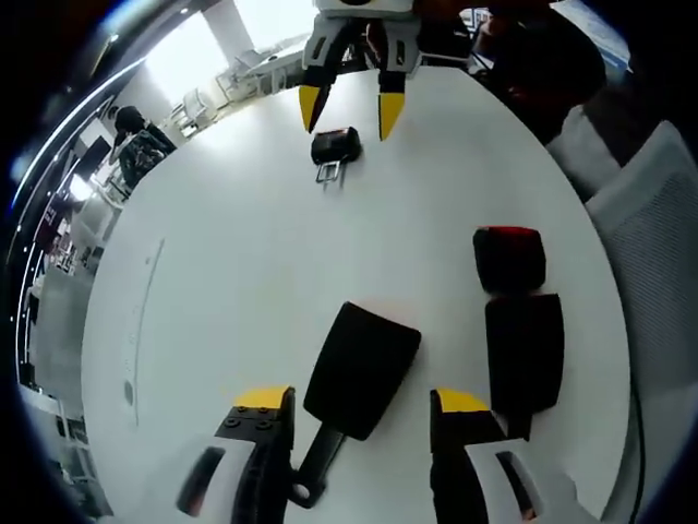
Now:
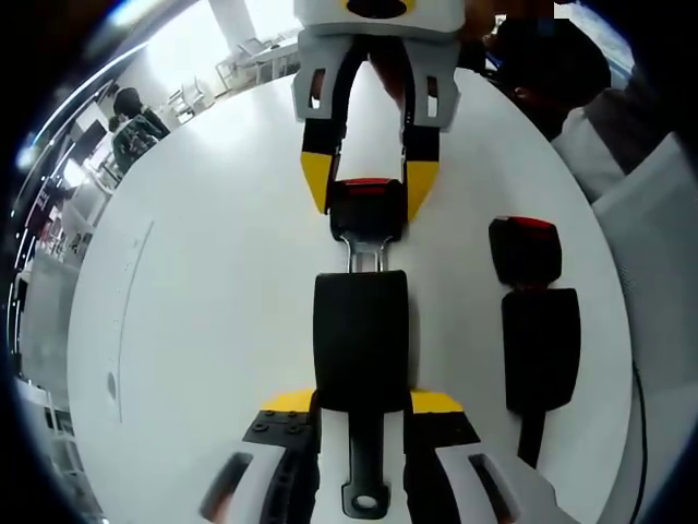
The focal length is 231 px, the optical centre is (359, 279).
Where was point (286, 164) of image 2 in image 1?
[284, 178]
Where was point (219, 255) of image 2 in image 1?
[225, 266]
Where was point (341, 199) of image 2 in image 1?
moved
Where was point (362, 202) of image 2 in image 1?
moved
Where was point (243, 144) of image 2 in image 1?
[246, 158]
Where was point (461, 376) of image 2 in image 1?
[442, 379]
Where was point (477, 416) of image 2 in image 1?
hidden
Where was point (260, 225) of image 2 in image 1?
[261, 238]
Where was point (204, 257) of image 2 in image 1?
[211, 267]
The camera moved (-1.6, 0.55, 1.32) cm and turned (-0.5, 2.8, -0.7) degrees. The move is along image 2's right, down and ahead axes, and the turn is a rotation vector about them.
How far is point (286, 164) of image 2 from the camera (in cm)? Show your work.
In image 1: (284, 178)
Lens distortion: too large to triangulate
Depth by eye ≈ 21.6 cm
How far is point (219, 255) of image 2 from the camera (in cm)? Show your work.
In image 1: (225, 266)
Lens distortion: too large to triangulate
Depth by eye ≈ 18.3 cm
